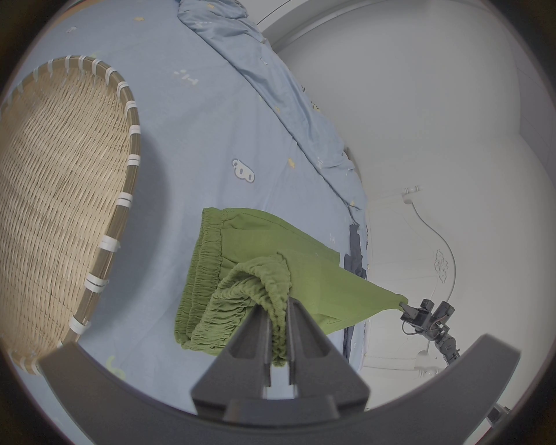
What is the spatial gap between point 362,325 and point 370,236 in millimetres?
695

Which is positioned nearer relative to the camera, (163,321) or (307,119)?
(163,321)

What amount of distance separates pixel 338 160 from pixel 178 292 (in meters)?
0.718

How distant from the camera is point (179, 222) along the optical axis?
0.545 feet

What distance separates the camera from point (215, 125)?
22.9cm

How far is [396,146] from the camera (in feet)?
4.156

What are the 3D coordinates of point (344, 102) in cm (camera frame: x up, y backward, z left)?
(109.6, -108.0, -61.2)

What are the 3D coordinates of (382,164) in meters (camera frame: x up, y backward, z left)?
(0.642, -1.405, -1.163)

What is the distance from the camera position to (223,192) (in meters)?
0.224

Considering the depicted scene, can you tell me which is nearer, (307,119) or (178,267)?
(178,267)

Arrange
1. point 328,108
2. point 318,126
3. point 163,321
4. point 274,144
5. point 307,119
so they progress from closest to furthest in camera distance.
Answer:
1. point 163,321
2. point 274,144
3. point 307,119
4. point 318,126
5. point 328,108

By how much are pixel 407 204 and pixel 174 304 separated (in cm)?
154.3

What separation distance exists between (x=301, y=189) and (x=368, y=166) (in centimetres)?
165.2

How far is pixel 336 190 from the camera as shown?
0.650 m

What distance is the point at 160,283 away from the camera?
13.5 cm

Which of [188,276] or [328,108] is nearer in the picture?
[188,276]

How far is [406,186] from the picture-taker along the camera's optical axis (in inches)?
43.54

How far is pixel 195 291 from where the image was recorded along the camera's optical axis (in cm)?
14.3

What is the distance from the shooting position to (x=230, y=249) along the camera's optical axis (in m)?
0.186

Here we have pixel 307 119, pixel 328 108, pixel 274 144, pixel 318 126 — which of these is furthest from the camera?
pixel 328 108

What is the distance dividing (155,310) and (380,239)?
1.348 m

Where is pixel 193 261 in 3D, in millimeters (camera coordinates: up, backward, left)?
(-48, -167, 105)

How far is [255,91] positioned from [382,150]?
5.456 feet
